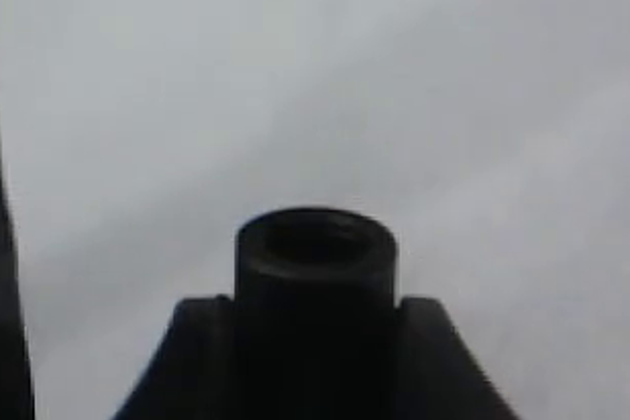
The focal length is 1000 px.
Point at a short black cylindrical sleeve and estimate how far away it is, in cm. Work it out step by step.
Location: (315, 386)
Endpoints: (228, 373), (393, 385)
Apparent size = √((393 − 228)² + (385 − 373)²) = 165 px
True size ≈ 1.7 cm
Depth = focal length × true size ÷ apparent size = 1000 × 1.7 ÷ 165 = 10.3 cm
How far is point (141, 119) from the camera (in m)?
0.454
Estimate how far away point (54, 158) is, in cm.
48.2
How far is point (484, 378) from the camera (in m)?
0.098
